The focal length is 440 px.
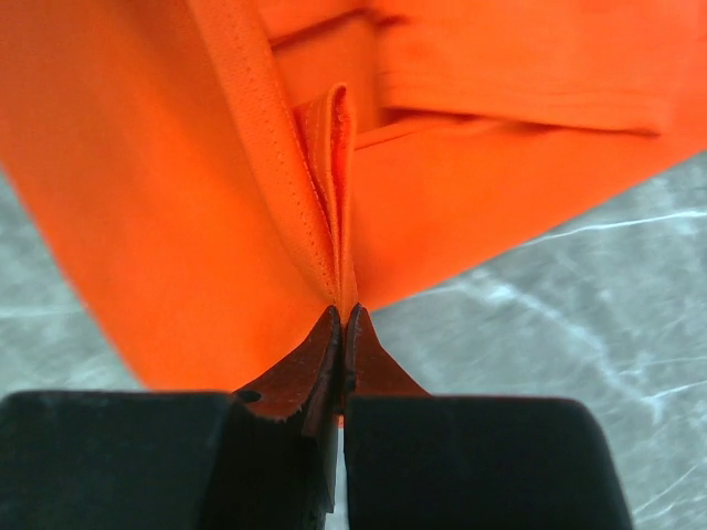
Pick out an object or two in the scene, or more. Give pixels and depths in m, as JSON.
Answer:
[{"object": "orange fabric", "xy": [144, 198], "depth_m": 0.202}]

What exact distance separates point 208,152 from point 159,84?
0.115ft

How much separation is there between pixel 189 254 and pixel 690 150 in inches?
10.48

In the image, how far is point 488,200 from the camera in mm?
224

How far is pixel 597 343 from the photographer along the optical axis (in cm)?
26.3

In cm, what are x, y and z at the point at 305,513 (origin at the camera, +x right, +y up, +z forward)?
(-0.9, -4.0, 6.9)

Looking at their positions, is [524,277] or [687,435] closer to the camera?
[524,277]

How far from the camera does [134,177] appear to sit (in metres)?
0.20

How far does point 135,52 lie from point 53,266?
11.1 centimetres

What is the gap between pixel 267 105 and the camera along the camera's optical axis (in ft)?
0.47

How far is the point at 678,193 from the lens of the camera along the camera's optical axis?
24.6cm

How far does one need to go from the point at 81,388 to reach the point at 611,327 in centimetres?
30.4

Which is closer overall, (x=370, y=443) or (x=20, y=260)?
(x=370, y=443)

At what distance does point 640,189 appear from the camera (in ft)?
0.80

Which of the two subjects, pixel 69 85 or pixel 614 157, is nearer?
pixel 69 85

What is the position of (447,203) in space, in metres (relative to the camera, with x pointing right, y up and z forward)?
(0.044, 0.030, 0.221)

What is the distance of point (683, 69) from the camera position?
0.21m

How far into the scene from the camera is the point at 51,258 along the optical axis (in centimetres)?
21.2
